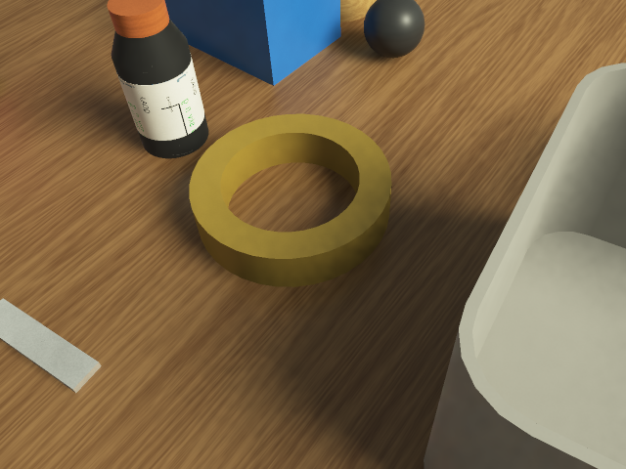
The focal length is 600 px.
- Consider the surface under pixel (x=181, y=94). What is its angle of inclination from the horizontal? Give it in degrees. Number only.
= 90
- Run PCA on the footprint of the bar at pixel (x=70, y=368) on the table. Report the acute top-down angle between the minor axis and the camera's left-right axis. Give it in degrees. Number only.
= 54
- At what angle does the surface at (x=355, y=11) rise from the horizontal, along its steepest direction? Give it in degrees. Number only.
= 78
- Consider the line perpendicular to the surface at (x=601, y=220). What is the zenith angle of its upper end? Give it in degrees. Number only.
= 90
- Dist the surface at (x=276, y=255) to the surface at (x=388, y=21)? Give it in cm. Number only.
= 20.0
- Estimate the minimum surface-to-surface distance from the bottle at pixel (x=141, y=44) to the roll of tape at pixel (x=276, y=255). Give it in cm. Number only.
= 2.7
